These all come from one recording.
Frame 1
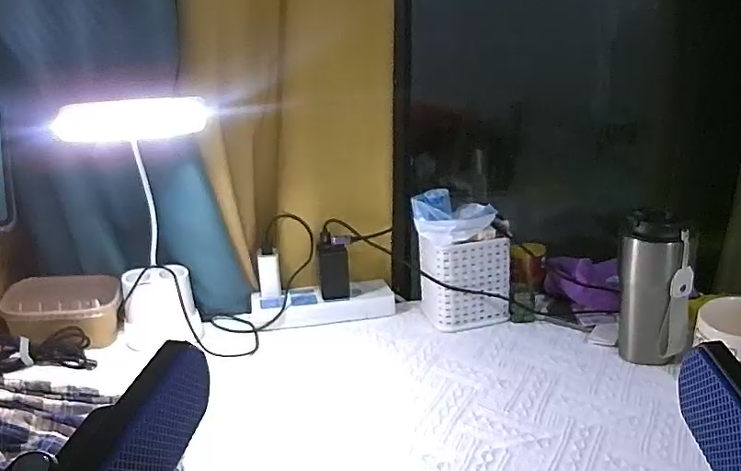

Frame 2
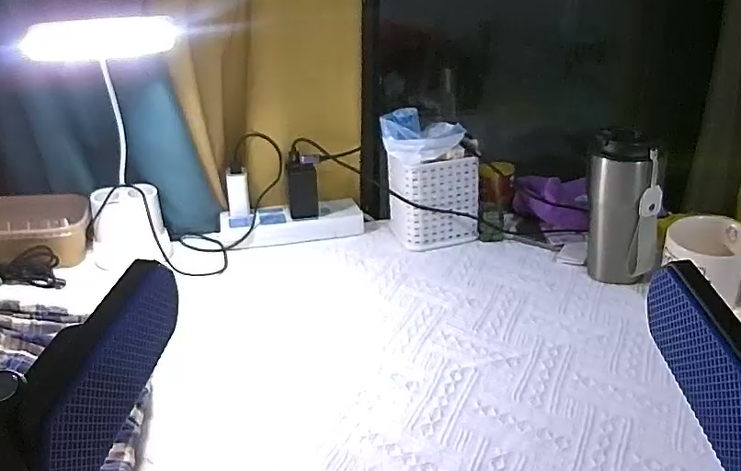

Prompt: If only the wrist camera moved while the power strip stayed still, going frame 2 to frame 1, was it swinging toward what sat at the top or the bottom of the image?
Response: The top

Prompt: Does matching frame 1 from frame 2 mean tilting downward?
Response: No

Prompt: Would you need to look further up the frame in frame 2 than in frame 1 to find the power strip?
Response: Yes

